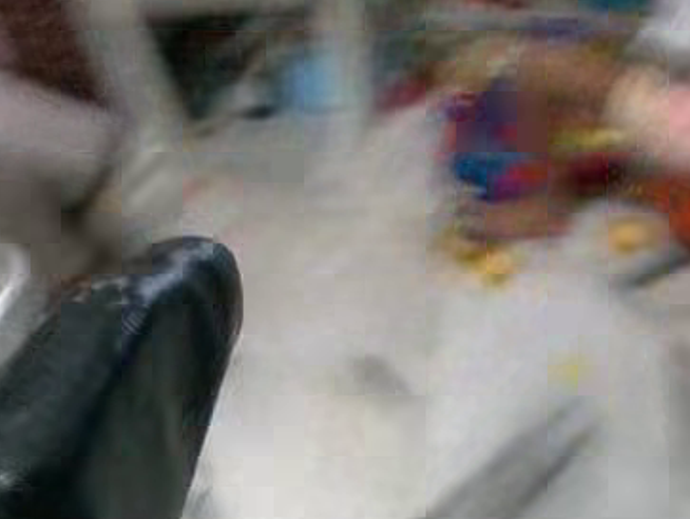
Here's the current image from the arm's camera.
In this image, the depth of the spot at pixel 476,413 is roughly 103.0 cm.
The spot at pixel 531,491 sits 94.2 cm from the camera.
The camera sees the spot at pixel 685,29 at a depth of 89.9 cm.
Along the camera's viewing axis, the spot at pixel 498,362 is 108.1 cm out.
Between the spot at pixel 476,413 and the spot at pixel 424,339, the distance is 14.6 cm.
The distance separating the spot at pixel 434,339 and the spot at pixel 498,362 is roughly 10.2 cm.
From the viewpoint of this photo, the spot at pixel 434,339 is 112.7 cm away.
